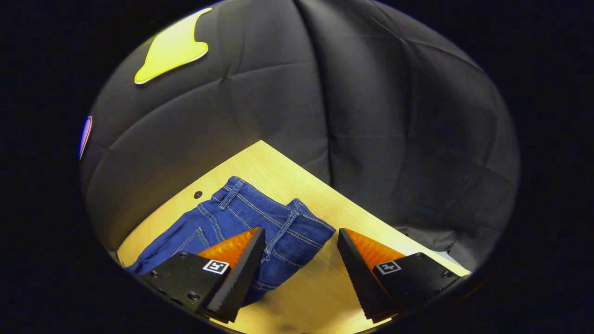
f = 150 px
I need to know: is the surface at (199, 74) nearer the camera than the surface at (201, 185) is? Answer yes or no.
yes

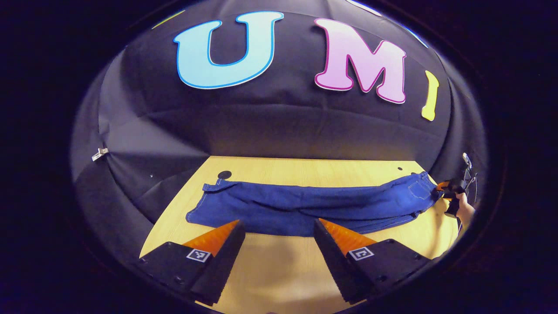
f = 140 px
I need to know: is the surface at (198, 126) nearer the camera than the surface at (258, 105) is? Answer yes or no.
no

